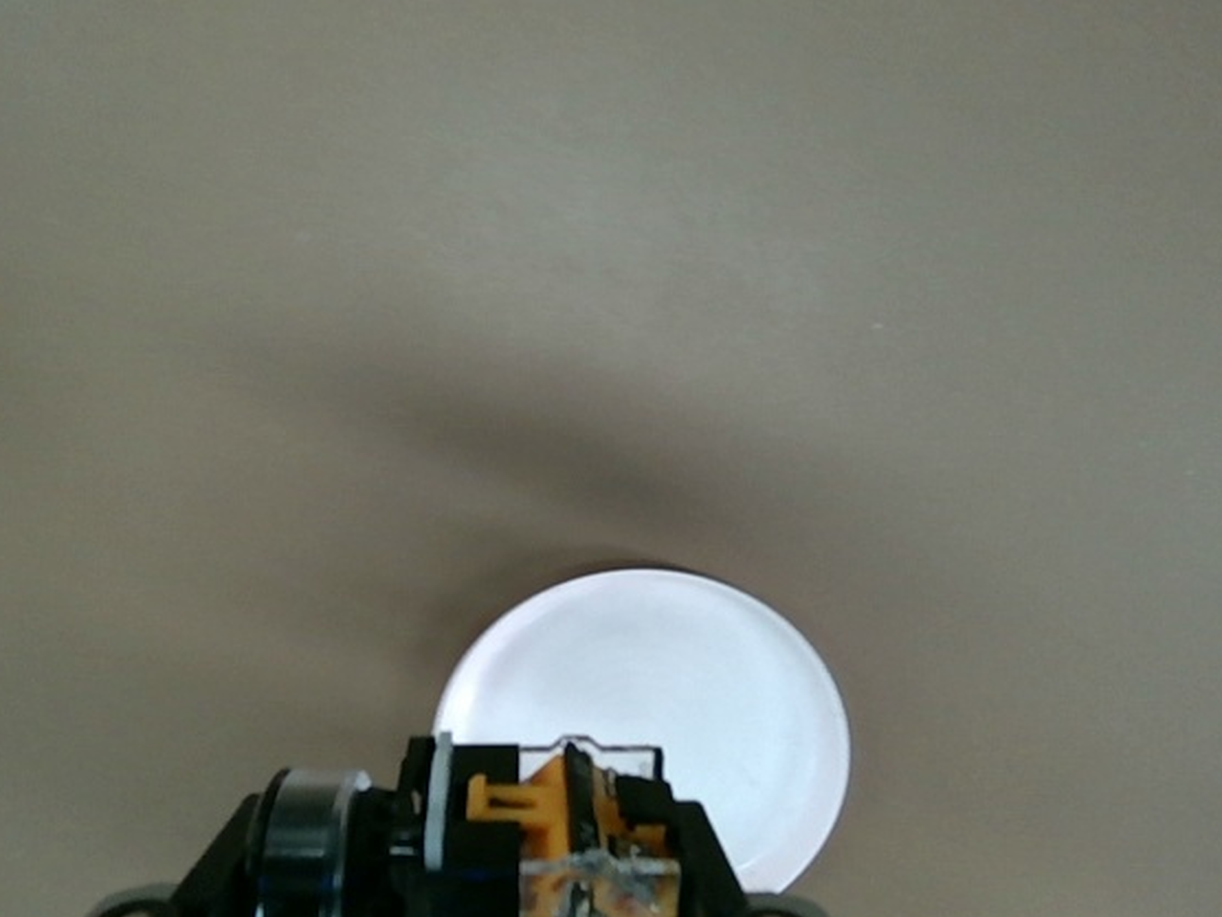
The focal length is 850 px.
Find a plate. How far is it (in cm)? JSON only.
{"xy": [708, 689], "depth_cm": 38.9}
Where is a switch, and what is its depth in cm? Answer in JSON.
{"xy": [543, 887], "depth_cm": 12.2}
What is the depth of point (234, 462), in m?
0.38
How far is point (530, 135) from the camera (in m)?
0.34
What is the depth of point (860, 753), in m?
0.39
